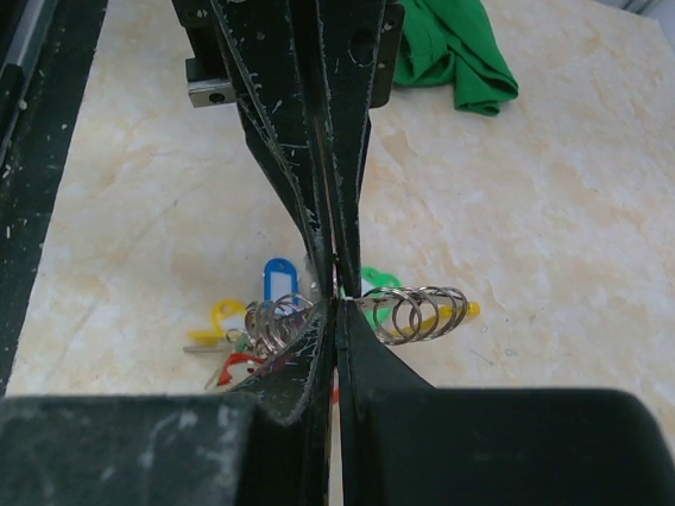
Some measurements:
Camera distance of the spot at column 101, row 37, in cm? 35.8 cm
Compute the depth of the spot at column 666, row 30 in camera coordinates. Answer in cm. 66.5 cm
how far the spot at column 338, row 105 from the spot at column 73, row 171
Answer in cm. 24.3 cm
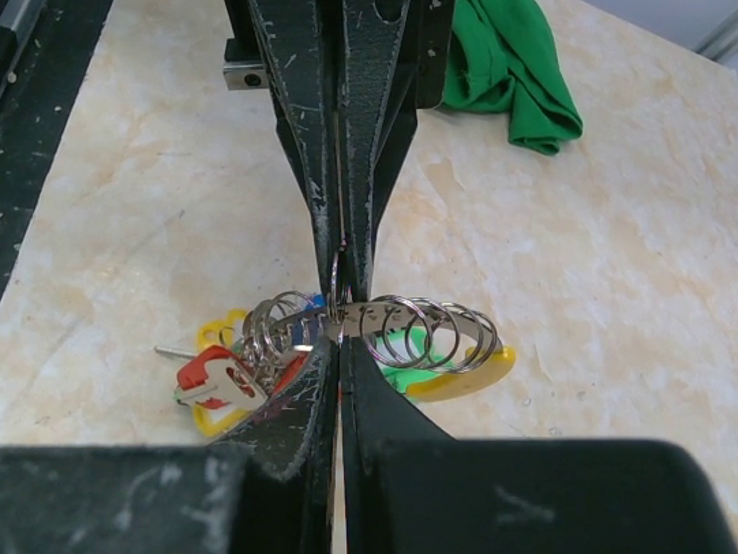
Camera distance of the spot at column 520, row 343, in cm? 35.4 cm
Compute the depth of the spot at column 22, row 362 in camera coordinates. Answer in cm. 23.4 cm
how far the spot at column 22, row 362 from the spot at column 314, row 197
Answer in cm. 17.6 cm
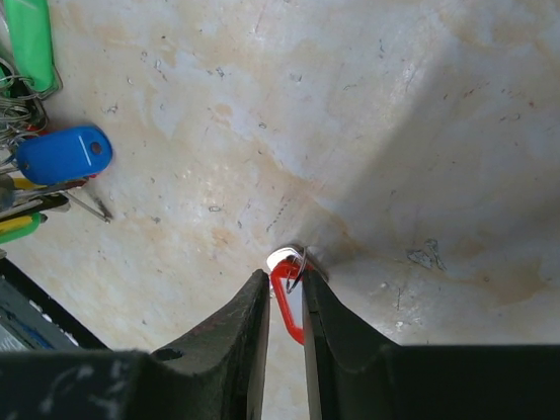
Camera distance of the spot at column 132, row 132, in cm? 17.3 cm
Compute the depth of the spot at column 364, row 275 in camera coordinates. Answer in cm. 14.3 cm
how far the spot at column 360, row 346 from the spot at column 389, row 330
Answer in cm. 8.1 cm
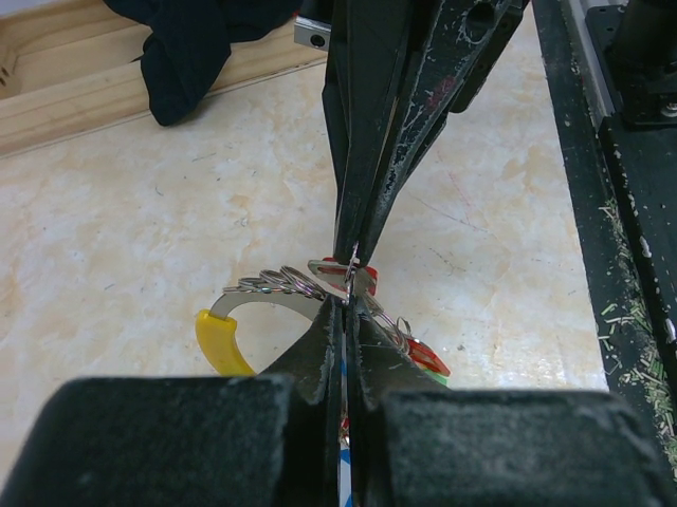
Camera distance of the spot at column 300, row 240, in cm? 33.5 cm
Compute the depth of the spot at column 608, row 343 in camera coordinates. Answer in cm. 27.4 cm
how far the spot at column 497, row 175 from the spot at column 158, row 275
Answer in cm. 29.3 cm
